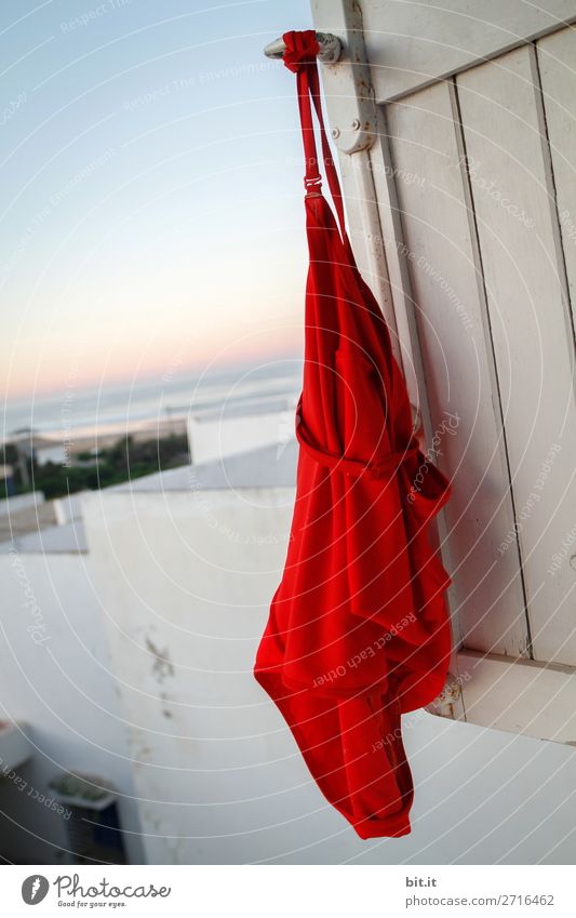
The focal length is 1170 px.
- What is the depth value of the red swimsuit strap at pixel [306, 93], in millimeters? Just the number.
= 1051
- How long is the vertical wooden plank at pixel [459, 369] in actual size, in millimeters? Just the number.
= 518
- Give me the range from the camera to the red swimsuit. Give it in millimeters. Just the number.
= 1022
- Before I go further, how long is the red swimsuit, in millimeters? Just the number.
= 714
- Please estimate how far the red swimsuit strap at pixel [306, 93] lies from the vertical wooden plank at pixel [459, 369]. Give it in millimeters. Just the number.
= 284
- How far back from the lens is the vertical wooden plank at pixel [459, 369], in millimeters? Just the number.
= 1079
